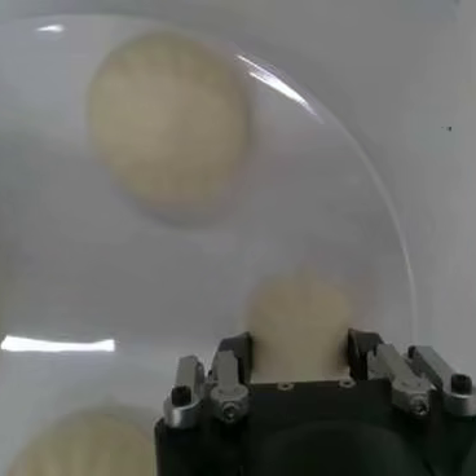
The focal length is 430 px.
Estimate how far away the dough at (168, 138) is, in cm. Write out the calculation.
Actual size ~ 8.8 cm
Endpoints: (168, 32), (168, 205)
Apparent size = 205 - 32 = 173 px
Distance from the camera = focal length * actual size / apparent size = 430 * 8.8 / 173 = 21.9 cm
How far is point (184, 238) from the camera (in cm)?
23.4
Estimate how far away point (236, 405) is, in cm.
14.4
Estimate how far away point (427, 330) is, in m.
0.280
